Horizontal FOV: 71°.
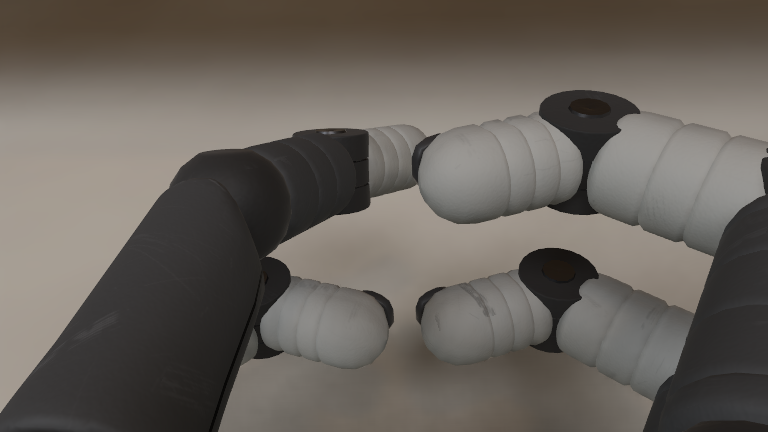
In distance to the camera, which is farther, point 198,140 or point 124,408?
point 198,140

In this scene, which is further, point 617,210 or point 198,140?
point 198,140

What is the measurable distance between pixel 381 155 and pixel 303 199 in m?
0.03

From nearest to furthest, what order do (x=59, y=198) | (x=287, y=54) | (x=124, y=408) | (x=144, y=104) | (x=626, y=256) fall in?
1. (x=124, y=408)
2. (x=626, y=256)
3. (x=59, y=198)
4. (x=144, y=104)
5. (x=287, y=54)

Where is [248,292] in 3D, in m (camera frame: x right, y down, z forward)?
(-0.017, 0.010, 0.068)

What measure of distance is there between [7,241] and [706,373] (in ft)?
0.83

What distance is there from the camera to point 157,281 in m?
0.06

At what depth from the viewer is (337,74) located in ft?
1.03

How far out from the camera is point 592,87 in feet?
0.90

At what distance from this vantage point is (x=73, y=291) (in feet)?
0.65

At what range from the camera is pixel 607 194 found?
86mm

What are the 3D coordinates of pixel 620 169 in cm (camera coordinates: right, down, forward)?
(3.6, -0.7, 8.3)

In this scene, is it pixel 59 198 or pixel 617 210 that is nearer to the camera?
pixel 617 210

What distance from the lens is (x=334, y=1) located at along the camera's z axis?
1.362 feet

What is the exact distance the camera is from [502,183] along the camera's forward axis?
0.275ft

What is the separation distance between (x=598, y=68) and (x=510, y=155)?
23.7cm

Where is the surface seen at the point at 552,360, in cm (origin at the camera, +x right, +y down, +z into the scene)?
(4.8, 4.2, 15.6)

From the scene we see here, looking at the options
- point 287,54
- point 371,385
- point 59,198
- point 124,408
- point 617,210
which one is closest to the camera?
point 124,408

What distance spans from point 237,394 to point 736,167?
136 millimetres

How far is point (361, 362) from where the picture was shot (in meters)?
0.11

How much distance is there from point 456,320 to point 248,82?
25.3 centimetres

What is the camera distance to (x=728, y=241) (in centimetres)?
6.9

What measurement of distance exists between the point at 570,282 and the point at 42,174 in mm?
255
